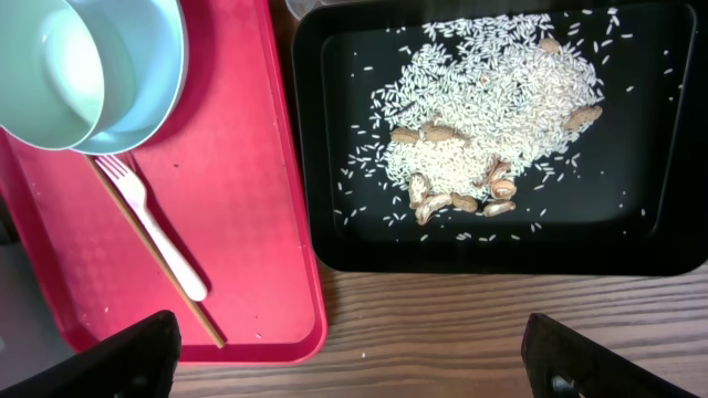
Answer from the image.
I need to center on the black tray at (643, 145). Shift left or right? The black tray? right.
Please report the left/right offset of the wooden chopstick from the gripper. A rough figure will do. From here, 22 cm left.
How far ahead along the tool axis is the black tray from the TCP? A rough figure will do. Something like 17 cm.
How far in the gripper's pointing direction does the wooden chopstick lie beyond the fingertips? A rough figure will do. Approx. 23 cm.
